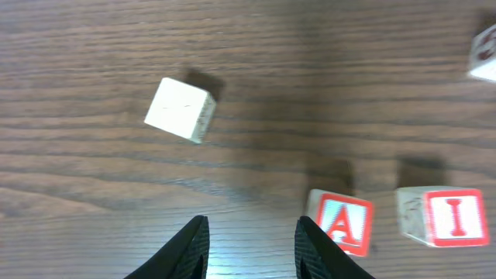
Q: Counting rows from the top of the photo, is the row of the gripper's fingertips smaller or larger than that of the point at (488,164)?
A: larger
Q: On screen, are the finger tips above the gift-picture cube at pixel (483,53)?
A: no
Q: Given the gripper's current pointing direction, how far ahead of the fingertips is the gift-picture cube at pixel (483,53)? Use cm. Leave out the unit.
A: 10.4
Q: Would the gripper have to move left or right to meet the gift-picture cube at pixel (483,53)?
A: right
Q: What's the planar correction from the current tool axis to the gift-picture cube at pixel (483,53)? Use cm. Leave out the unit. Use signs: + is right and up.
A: 15.5, 5.0
